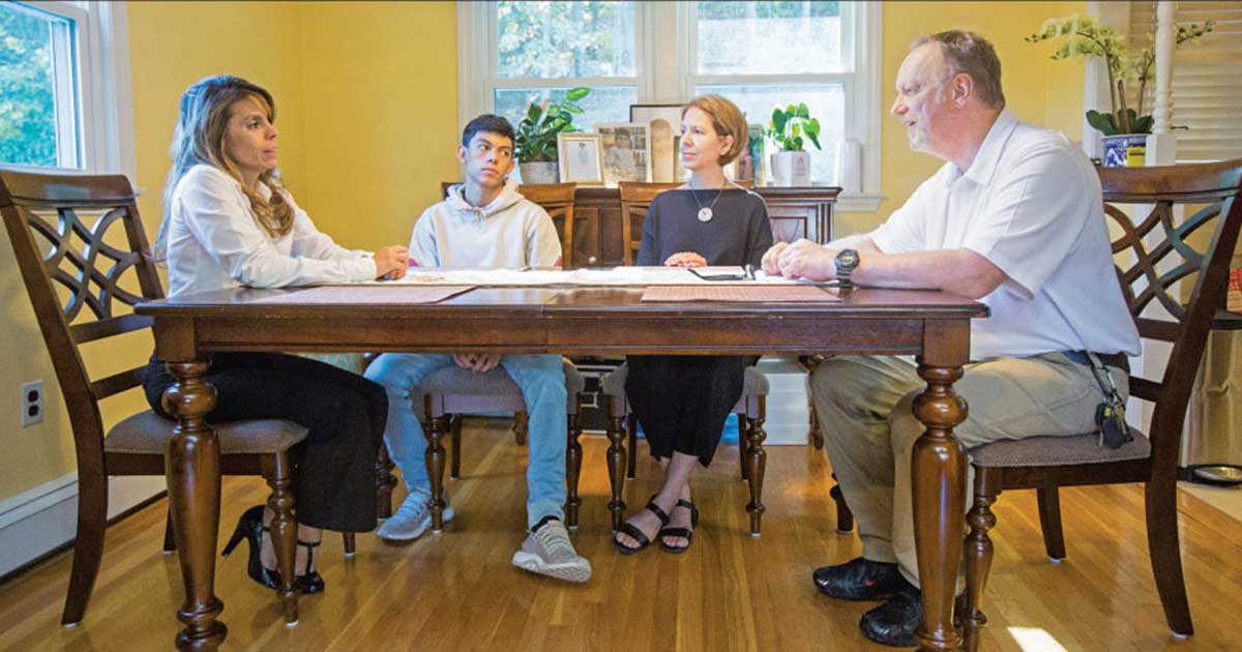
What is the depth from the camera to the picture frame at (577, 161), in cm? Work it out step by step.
Opposite edges: (579, 132), (579, 184)
Physical size across the view ≈ 21.5 cm
Size in the image = 184 - 132 = 52 px
Focal length ≈ 940 px
Distance = focal length × physical size / size in the image = 940 × 21.5 / 52 = 388.7 cm
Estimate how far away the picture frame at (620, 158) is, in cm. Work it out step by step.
Opposite edges: (624, 123), (624, 182)
Physical size across the view ≈ 24.4 cm
Size in the image = 182 - 123 = 59 px
Distance = focal length × physical size / size in the image = 940 × 24.4 / 59 = 388.7 cm
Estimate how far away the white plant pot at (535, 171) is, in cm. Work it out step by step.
Opposite edges: (518, 173), (559, 171)
Physical size across the view ≈ 17.1 cm
Size in the image = √((559 - 518)² + (173 - 171)²) = 41 px
Distance = focal length × physical size / size in the image = 940 × 17.1 / 41 = 392.0 cm
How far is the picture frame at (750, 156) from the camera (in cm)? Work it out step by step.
Opposite edges: (752, 123), (749, 186)
Physical size across the view ≈ 26.4 cm
Size in the image = √((752 - 749)² + (186 - 123)²) = 63 px
Distance = focal length × physical size / size in the image = 940 × 26.4 / 63 = 393.9 cm
